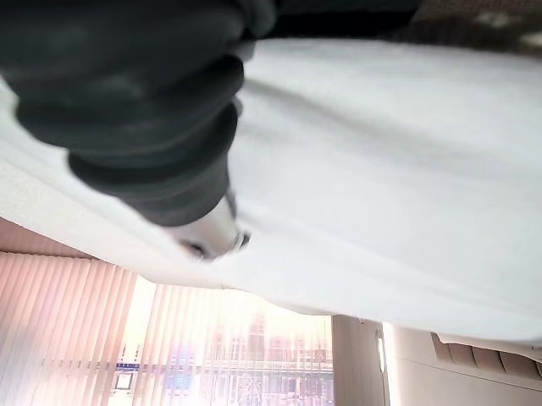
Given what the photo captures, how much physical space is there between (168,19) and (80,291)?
6.386 feet

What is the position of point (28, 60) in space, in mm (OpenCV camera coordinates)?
(-83, -57, 97)

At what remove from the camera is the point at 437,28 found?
14.0cm

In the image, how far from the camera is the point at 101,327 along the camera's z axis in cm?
156.2

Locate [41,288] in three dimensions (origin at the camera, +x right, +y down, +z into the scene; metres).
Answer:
(-1.335, 0.444, 1.654)

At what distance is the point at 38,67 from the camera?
0.098m

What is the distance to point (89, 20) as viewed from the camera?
3.43 inches

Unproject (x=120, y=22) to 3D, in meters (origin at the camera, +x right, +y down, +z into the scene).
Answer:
(-0.047, -0.066, 0.091)

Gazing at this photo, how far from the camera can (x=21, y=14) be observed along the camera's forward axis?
8.7 centimetres

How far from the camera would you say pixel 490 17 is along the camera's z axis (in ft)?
0.459

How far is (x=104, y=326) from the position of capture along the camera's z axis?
5.131 ft

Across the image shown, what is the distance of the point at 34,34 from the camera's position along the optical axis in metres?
0.089

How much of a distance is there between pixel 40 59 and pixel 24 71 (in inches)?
0.47

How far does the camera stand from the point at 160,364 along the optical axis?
148.4 centimetres
